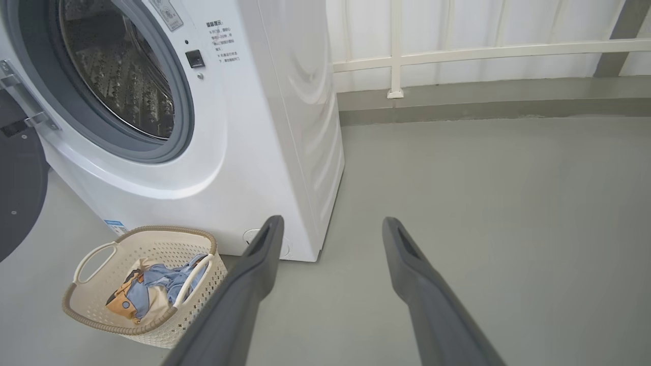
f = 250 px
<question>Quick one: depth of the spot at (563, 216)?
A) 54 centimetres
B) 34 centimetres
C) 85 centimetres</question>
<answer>A) 54 centimetres</answer>
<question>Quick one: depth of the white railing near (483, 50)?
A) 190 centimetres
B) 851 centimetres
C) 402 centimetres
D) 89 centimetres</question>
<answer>D) 89 centimetres</answer>
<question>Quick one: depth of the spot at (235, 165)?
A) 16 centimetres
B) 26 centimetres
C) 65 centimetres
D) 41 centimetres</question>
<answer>D) 41 centimetres</answer>
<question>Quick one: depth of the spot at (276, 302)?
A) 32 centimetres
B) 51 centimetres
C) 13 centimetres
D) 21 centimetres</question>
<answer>B) 51 centimetres</answer>
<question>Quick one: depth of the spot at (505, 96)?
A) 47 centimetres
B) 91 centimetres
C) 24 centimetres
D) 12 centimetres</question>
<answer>B) 91 centimetres</answer>
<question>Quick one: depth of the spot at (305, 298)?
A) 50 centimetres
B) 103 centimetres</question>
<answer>A) 50 centimetres</answer>
